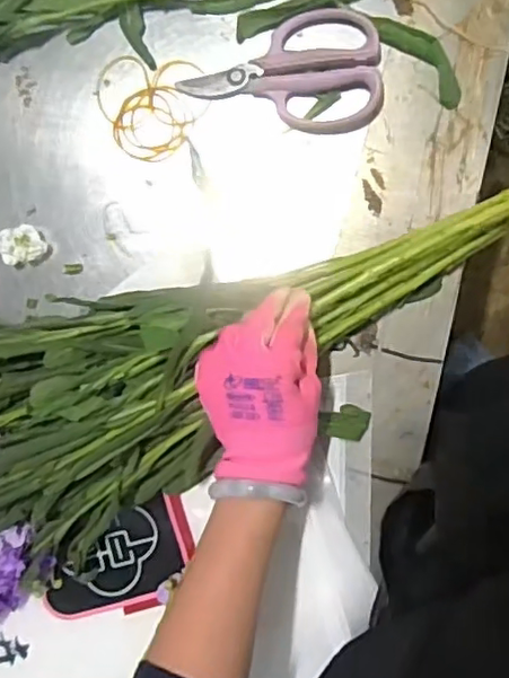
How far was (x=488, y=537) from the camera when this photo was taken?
394 mm

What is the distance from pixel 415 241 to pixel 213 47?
225 millimetres

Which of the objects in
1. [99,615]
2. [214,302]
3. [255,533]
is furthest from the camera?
[99,615]

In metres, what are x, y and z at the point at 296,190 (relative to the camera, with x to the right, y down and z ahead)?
(0.034, -0.120, 0.522)

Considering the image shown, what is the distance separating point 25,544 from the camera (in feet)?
1.733

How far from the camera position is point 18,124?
55.2 centimetres

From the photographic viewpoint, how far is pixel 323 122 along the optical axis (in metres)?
0.509

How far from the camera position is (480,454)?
1.624 ft

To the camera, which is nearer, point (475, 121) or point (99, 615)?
point (475, 121)

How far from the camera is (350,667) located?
34.3cm

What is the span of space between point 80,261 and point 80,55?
16.7 cm

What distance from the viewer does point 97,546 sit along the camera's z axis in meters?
0.550

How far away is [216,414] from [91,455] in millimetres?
98

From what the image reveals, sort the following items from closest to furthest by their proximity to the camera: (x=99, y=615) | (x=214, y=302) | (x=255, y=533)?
(x=255, y=533), (x=214, y=302), (x=99, y=615)

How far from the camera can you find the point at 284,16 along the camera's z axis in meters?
0.505

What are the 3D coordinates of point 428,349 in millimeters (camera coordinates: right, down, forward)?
(138, 7, 519)

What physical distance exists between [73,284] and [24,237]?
5.4 cm

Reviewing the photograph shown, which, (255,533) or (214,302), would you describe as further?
(214,302)

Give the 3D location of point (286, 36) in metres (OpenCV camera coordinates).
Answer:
(0.025, -0.237, 0.506)

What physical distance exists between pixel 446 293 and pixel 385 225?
0.072 meters

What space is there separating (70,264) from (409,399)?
29.6 cm

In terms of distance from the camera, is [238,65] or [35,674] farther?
[35,674]

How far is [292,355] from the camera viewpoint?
1.462 feet
